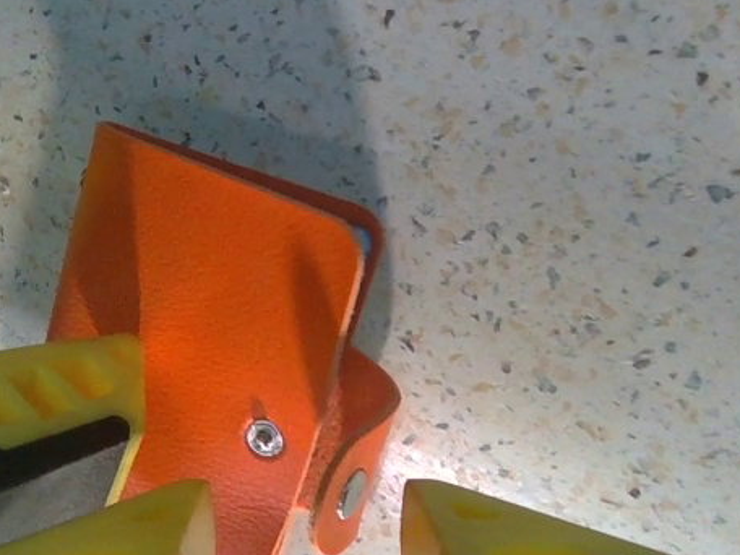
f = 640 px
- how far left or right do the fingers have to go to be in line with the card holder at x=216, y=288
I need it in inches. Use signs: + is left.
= 0.7
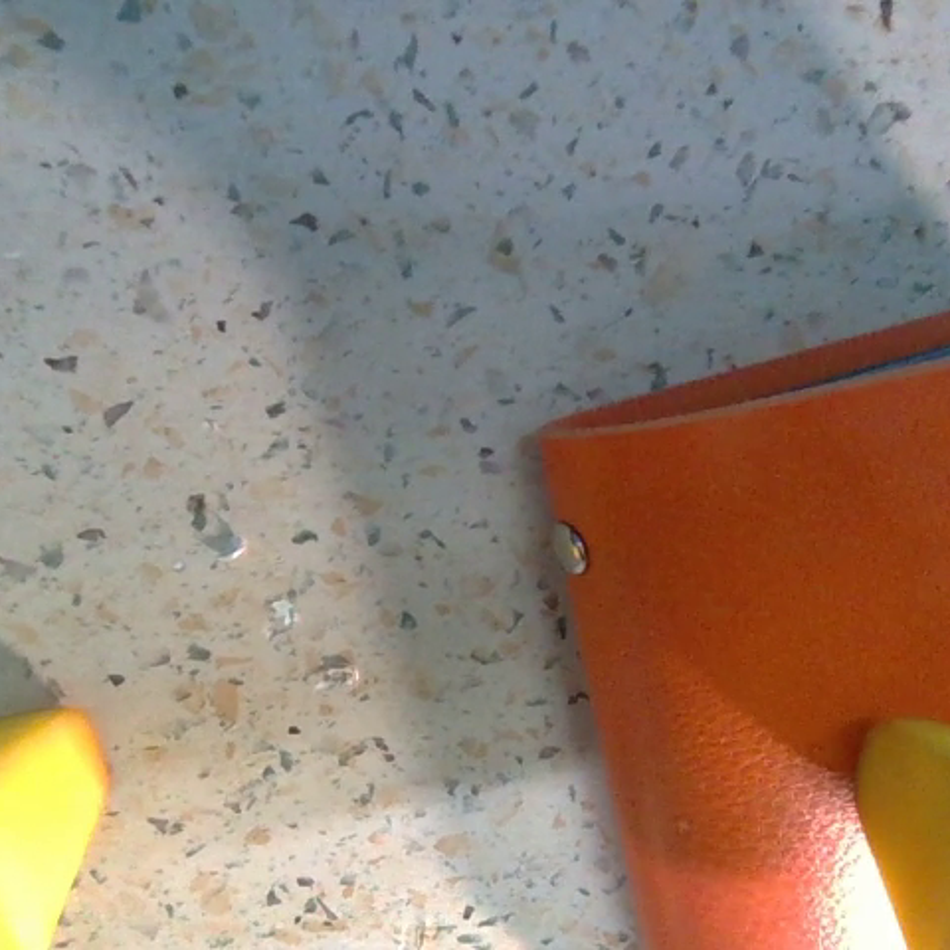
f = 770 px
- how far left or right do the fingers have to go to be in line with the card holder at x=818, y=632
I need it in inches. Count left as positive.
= -1.5
